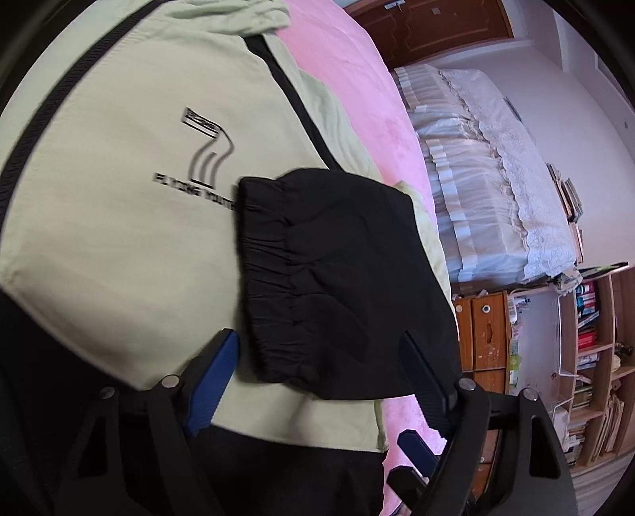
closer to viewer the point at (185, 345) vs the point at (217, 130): point at (185, 345)
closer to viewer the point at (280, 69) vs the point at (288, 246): point at (288, 246)
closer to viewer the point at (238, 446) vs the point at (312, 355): point at (238, 446)
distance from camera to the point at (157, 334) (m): 0.08
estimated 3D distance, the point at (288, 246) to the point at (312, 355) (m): 0.06
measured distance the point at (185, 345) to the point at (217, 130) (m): 0.12
